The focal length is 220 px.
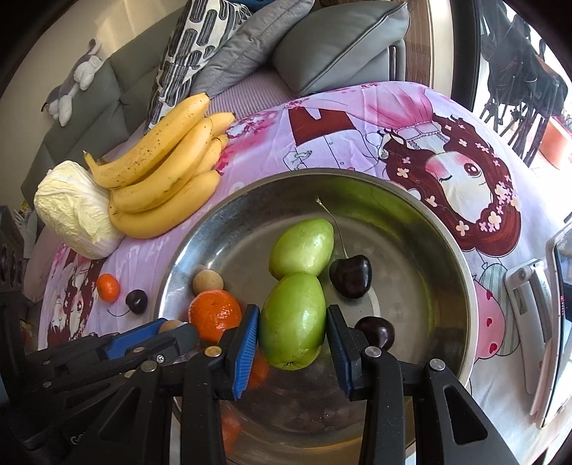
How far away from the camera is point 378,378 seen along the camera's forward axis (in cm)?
6.1

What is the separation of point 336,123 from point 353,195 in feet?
0.500

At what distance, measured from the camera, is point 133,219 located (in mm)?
230

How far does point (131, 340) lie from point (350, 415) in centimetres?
15.9

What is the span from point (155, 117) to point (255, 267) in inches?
21.33

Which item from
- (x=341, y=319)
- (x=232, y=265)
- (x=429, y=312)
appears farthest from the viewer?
(x=232, y=265)

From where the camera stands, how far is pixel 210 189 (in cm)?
24.4

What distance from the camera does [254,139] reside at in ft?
0.930

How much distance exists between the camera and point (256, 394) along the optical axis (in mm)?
138

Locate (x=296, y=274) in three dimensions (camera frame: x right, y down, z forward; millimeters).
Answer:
(4, 13, 129)

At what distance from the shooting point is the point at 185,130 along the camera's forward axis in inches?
8.06

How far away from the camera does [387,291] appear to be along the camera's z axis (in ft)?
0.480

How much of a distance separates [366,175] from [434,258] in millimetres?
80

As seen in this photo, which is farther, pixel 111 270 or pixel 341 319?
pixel 111 270

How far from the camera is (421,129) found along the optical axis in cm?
20.4

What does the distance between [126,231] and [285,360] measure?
268 mm

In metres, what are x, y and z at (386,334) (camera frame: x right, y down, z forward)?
(0.059, 0.050, 0.118)

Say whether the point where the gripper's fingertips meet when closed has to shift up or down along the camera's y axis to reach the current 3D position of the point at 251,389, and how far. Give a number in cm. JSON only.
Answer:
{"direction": "down", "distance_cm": 6.7}

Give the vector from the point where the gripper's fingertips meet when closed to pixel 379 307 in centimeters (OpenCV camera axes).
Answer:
(6.2, 0.3, 1.4)

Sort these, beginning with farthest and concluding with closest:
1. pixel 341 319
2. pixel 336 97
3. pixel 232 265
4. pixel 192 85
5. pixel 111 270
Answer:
pixel 192 85, pixel 336 97, pixel 111 270, pixel 232 265, pixel 341 319

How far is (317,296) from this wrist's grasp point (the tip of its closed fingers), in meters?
0.024

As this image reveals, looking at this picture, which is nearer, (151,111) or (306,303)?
(306,303)

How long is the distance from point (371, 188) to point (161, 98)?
1.811 ft

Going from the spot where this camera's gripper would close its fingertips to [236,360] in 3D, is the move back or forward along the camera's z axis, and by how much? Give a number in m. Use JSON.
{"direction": "back", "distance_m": 0.054}

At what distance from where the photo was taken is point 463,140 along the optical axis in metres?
0.178

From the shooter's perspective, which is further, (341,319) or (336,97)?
(336,97)

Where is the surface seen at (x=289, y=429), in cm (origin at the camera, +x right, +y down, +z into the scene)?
(-0.1, 12.7, 12.0)
